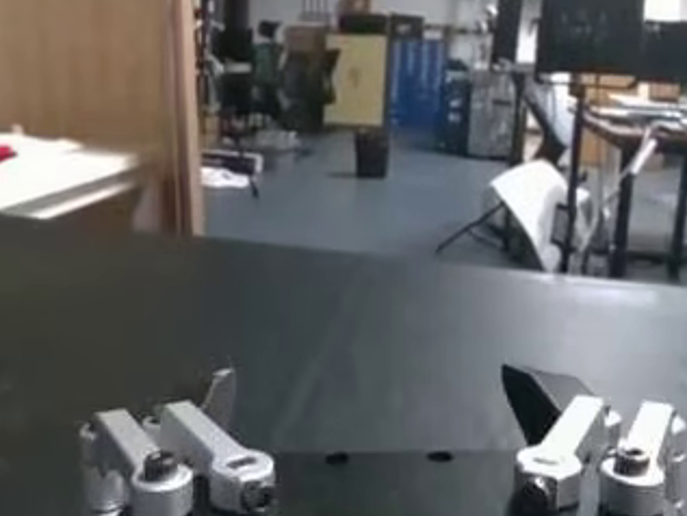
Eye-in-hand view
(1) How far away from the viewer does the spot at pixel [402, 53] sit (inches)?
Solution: 307.6in
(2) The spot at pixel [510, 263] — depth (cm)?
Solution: 338.9cm
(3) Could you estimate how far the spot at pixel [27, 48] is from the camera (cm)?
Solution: 154.0cm
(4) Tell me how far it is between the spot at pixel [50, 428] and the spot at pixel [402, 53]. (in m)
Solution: 7.840m
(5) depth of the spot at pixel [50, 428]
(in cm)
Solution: 38.0cm
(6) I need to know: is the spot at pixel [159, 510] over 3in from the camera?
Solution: Yes
